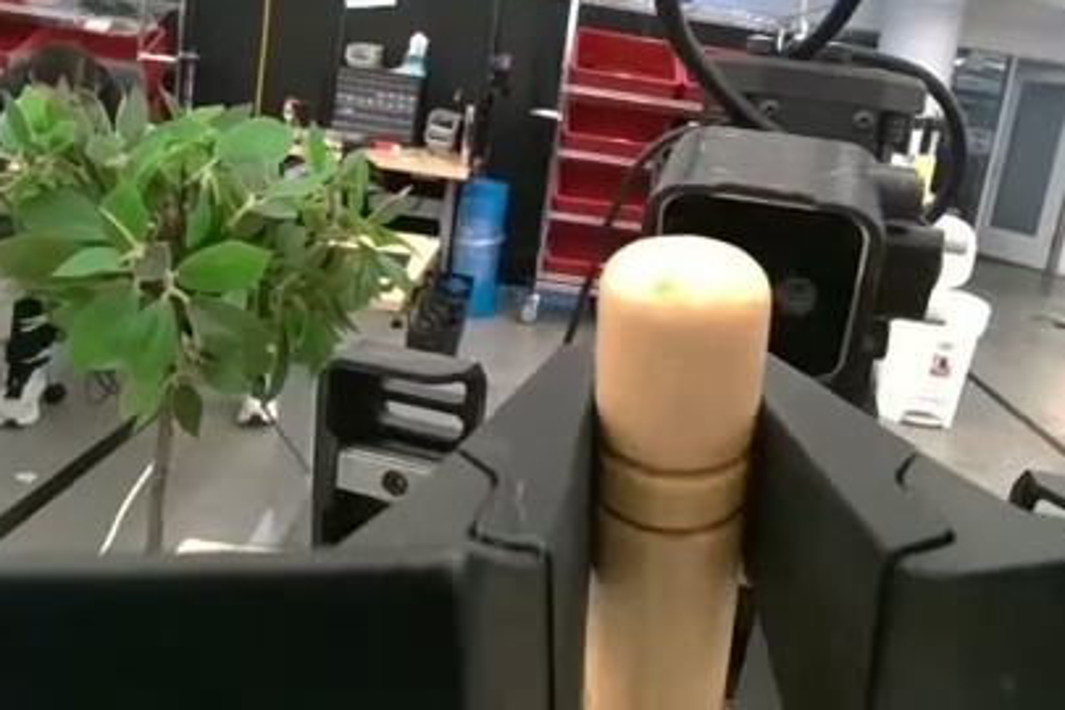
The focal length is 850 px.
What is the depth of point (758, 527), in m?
0.087
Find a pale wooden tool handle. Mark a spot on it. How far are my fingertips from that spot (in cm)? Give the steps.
Where the fingertips would meet: at (664, 393), depth ≈ 11.0 cm
Pale wooden tool handle: at (687, 290), depth ≈ 8.0 cm
Forward = object depth - fingertip depth = 8.0 - 11.0 = -3.0 cm
Right of the fingertips ≈ -0.1 cm
Down from the fingertips ≈ -1.5 cm
Distance = √(forward² + right² + down²) = √((-3.0)² + (-0.1)² + (-1.5)²) = 3.4 cm
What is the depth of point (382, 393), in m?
0.202
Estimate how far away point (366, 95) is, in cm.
472.9
